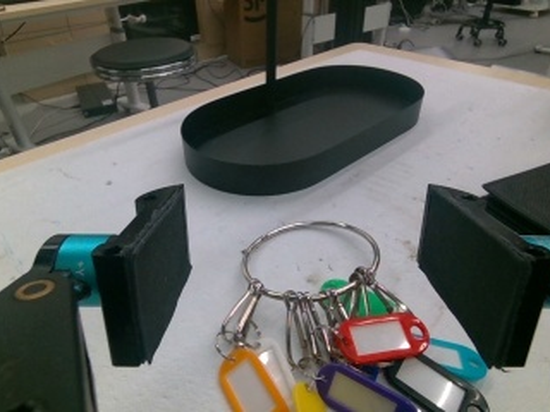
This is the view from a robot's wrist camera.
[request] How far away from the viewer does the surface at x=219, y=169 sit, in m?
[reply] 0.303 m.
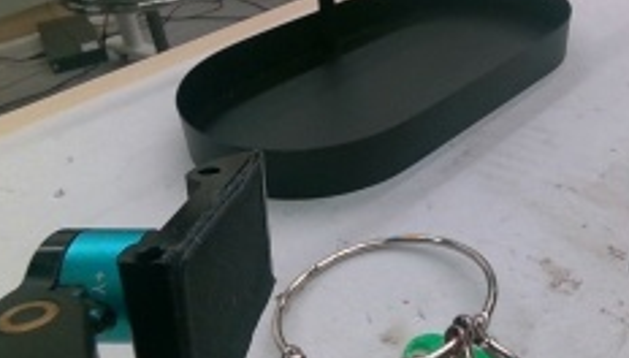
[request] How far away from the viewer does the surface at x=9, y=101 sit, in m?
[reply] 1.961 m.
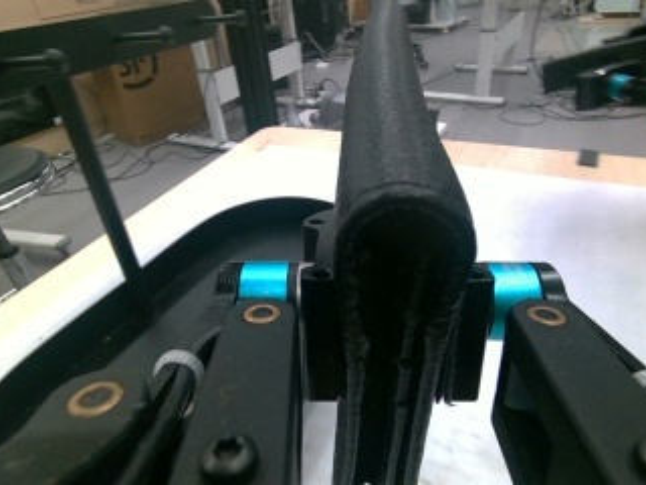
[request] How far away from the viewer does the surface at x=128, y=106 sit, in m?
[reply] 2.306 m.
